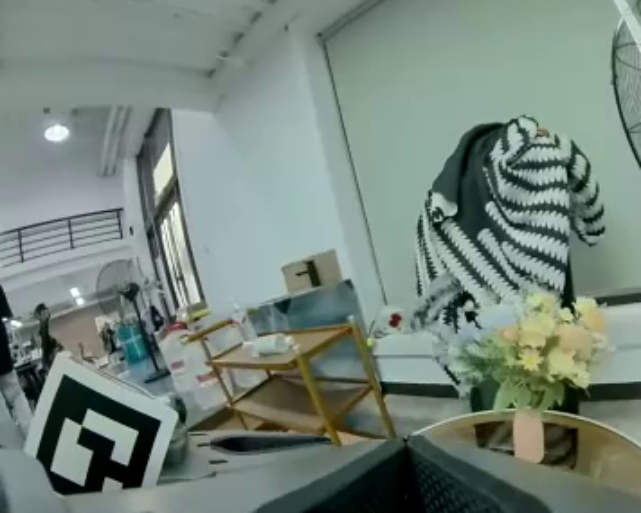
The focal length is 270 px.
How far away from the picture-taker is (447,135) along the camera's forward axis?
128.4 cm

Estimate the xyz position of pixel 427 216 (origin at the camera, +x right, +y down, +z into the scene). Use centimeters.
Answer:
(32.8, -13.3, 81.4)

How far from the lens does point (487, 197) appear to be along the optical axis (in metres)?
0.633

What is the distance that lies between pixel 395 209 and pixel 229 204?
156.1 cm

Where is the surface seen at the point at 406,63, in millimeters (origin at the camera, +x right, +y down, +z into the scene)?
(416, -1131, 1403)

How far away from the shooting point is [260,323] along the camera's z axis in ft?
4.363

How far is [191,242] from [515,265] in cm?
342.0

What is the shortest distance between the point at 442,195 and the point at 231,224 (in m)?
2.130

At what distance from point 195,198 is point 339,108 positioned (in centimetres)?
197.0

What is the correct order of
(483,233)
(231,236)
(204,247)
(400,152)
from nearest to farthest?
(483,233) < (400,152) < (231,236) < (204,247)

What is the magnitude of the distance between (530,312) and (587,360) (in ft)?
0.348

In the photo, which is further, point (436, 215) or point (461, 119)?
point (461, 119)

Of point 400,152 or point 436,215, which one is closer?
point 436,215

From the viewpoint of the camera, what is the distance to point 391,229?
1.602 meters

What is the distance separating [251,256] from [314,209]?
2.832ft

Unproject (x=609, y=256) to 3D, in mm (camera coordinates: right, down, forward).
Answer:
(1242, -61, 774)

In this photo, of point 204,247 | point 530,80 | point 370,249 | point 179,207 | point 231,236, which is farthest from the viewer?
point 179,207

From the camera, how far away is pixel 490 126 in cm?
74.1

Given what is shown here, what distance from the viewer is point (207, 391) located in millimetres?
1739

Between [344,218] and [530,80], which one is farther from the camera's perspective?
[344,218]

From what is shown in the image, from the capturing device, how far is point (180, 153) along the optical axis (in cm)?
327.5

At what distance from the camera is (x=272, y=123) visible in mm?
1953

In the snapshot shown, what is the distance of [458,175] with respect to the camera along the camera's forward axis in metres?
0.721
